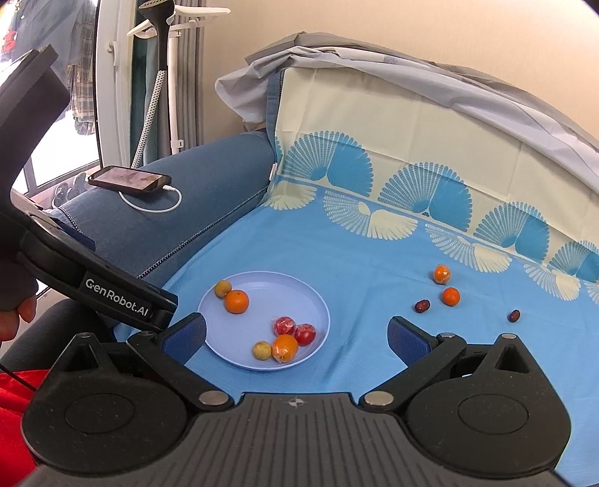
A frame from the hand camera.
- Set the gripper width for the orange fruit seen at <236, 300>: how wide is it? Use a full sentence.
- The real width of the orange fruit seen at <236, 300> is roughly 0.039 m.
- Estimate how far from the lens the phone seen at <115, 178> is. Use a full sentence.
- The camera is separated from the phone seen at <115, 178> by 0.413 m.
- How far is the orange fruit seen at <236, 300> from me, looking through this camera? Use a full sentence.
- The distance from the camera to the orange fruit seen at <236, 300> is 0.418 m.
